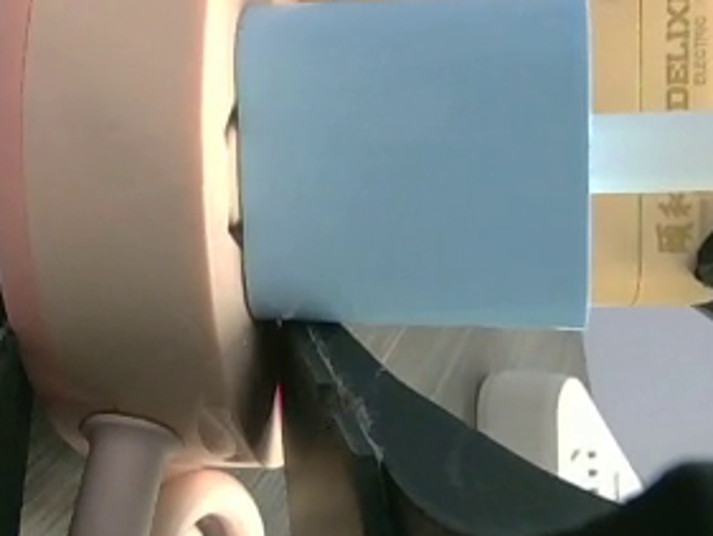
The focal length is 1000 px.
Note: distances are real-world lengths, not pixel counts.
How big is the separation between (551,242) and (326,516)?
4.4 cm

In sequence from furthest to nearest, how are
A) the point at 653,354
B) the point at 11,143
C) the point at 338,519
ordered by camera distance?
1. the point at 653,354
2. the point at 11,143
3. the point at 338,519

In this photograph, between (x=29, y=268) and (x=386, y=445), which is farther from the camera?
(x=29, y=268)

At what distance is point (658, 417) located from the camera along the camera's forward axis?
0.605 metres

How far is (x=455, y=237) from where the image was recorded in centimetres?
12.3

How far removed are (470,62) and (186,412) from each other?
0.183ft

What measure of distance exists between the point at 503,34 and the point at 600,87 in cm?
4.1

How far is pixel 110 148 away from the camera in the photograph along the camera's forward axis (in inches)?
4.34

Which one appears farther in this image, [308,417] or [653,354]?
[653,354]

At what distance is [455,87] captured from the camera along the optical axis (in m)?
0.119

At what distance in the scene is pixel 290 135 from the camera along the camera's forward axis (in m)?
0.120

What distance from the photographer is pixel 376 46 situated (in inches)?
4.70

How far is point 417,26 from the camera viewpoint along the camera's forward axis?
0.120 metres

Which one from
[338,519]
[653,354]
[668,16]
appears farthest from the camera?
[653,354]

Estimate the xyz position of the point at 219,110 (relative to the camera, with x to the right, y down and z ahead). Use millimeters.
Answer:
(-16, -18, 114)

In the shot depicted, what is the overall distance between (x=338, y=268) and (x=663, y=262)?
0.061 meters

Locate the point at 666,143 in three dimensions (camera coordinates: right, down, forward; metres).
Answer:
(0.037, -0.015, 0.127)

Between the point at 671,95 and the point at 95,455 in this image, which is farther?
the point at 671,95

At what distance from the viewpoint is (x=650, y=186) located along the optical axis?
128 millimetres

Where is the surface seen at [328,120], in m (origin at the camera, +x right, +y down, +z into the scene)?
(-0.003, -0.018, 0.120)

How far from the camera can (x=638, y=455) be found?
0.619 meters
